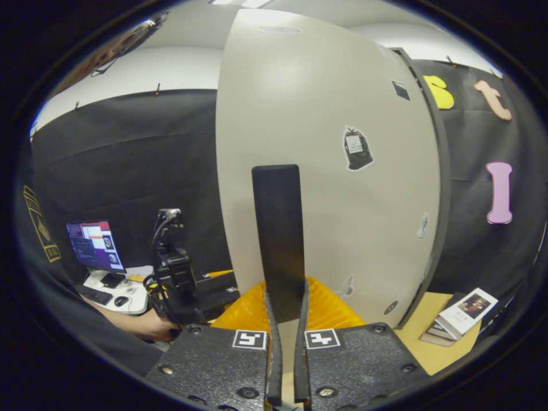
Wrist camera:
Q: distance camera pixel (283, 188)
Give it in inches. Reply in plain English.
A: The camera sees pixel (283, 188) at a depth of 4.5 inches.
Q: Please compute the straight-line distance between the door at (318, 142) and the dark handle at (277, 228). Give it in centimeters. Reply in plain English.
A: The dark handle at (277, 228) lies at a distance from the door at (318, 142) of about 8.5 centimeters.
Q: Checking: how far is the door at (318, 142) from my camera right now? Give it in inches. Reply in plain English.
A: The door at (318, 142) is at a depth of 5.4 inches.
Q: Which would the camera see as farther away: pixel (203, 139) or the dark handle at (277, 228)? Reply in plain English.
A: Of pixel (203, 139) and the dark handle at (277, 228), the more remote from the camera is pixel (203, 139).
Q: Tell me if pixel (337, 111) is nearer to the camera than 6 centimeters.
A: No
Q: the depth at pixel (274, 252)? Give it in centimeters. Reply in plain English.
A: In camera coordinates, pixel (274, 252) has a depth of 11.8 centimeters.
